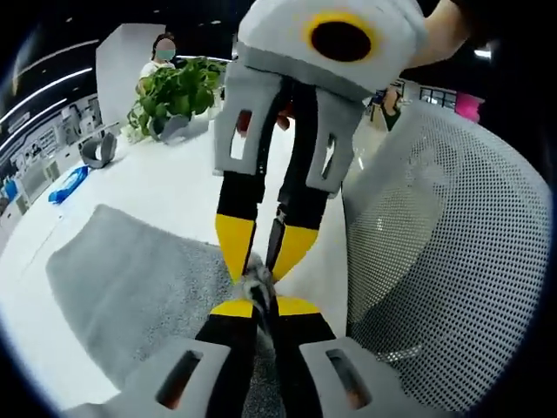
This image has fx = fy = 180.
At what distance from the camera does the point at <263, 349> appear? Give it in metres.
0.11m

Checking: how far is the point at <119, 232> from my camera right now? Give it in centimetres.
20cm

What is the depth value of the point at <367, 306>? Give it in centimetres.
14cm

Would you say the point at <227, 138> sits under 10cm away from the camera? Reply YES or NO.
YES

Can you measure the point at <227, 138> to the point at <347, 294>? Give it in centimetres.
16cm

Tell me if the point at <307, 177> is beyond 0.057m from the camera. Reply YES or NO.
YES

